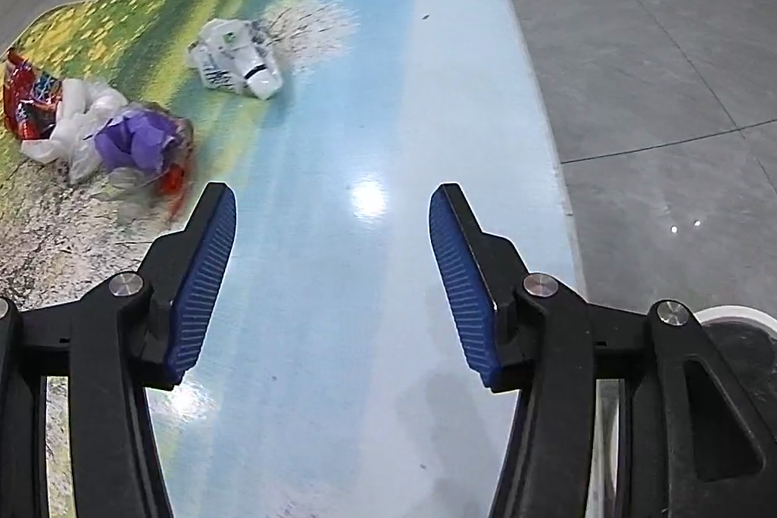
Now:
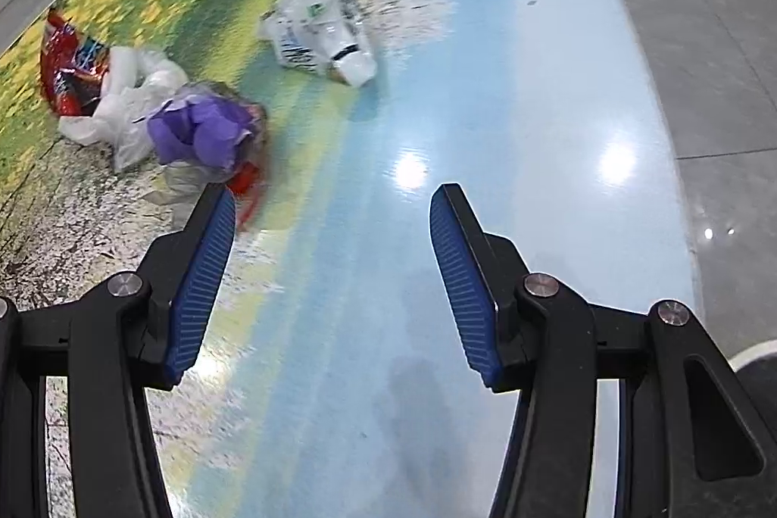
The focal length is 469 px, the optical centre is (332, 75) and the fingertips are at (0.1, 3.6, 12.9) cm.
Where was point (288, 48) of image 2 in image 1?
[209, 71]
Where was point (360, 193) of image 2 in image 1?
[269, 185]
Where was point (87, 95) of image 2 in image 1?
[44, 122]
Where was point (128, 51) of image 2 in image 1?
[78, 83]
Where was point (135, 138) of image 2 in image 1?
[85, 153]
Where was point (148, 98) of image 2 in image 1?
[95, 120]
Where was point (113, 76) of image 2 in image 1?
[65, 104]
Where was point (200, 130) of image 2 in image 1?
[135, 139]
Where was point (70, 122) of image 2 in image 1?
[30, 145]
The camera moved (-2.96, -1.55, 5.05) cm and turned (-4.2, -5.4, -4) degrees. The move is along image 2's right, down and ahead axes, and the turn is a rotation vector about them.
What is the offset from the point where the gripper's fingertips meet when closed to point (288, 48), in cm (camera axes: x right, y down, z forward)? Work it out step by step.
Match in image 1: (209, 71)
Lens distortion: too large to triangulate
Depth by eye ~ 29.9 cm
Right of the camera = (x - centre x) * depth / focal length = (288 - 332) * 29.9 / 469 = -2.8 cm
Down from the camera = (y - centre y) * depth / focal length = (48 - 75) * 29.9 / 469 = -1.7 cm
From the fingertips = (right, down, depth) - fingertips = (-2.8, -1.7, 29.9) - (0.1, 3.6, 12.9) = (-2.9, -5.3, 17.0) cm
If I closed now, would that point be between the fingertips? no
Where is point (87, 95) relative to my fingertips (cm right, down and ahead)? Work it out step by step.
Match in image 1: (44, 122)
Lens distortion: too large to triangulate
Depth by eye ~ 29.1 cm
Right of the camera ~ -16.8 cm
Down from the camera ~ 1.4 cm
From the fingertips = (right, down, depth) - fingertips = (-16.8, 1.4, 29.1) - (0.1, 3.6, 12.9) = (-16.9, -2.2, 16.2) cm
If I closed now, would that point be between the fingertips? no
